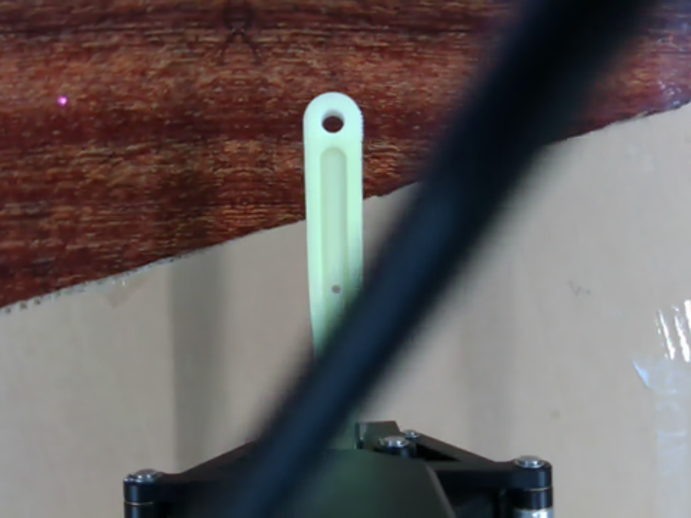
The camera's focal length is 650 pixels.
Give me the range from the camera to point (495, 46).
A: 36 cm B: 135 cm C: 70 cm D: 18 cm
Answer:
A
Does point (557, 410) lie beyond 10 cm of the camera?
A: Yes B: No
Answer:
A
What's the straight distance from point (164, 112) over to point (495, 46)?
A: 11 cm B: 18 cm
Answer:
B
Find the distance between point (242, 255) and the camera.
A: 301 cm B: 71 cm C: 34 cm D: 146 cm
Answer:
C
